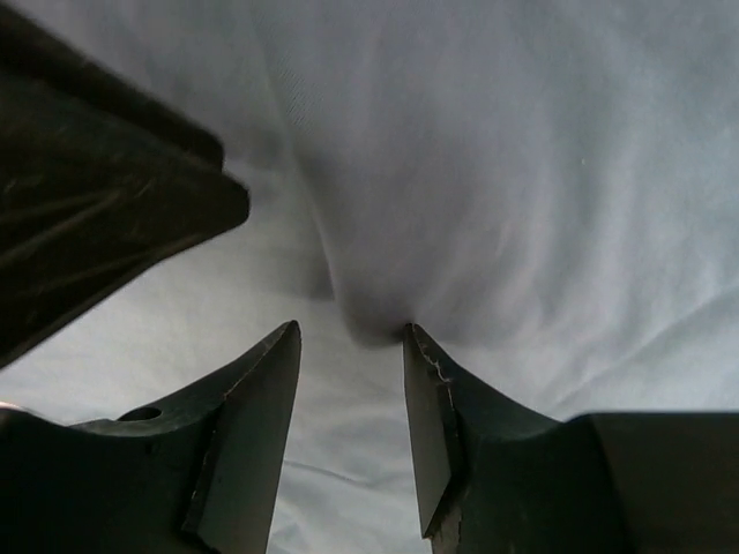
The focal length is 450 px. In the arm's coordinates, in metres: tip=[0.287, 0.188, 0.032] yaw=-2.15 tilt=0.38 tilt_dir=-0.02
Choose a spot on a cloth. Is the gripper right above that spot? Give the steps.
Cloth: at (501, 173)
Spot straight below the gripper: (360, 310)
Error right in the picture ~ 0.041 m
Error up in the picture ~ 0.053 m
Picture right, in the arm's axes = (cos(yaw), sin(yaw)) = (cos(-2.15), sin(-2.15)) = (-0.547, -0.837)
Picture up, in the arm's axes = (-sin(yaw), cos(yaw)) = (0.837, -0.547)
Move = error right * picture right + error up * picture up = 0.041 * (-0.547, -0.837) + 0.053 * (0.837, -0.547) = (0.022, -0.063) m
Target = tip + move = (0.287, 0.188) + (0.022, -0.063) = (0.309, 0.125) m
Length of the move = sqrt(0.022**2 + (-0.063)**2) = 0.067 m
Lined up (within 0.02 m)? 0.067 >= 0.02, so no
